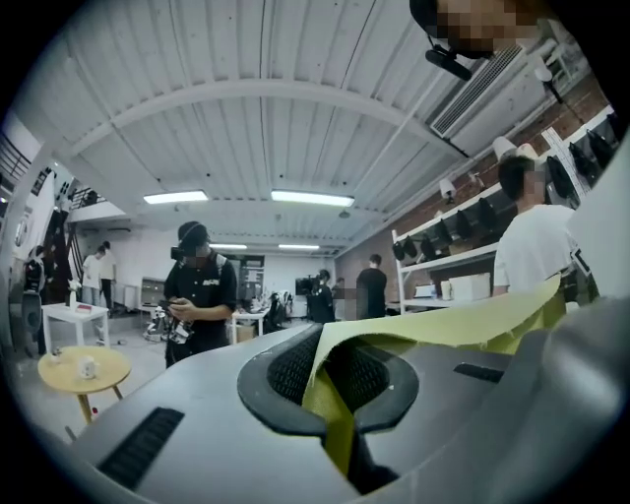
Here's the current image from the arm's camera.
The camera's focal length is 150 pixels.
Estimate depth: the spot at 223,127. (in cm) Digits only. 119.1
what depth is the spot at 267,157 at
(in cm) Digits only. 168.2
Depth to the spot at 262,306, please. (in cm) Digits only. 353.0
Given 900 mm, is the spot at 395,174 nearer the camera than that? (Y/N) N
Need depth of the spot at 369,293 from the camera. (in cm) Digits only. 201.9
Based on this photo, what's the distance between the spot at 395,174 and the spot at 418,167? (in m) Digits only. 0.379
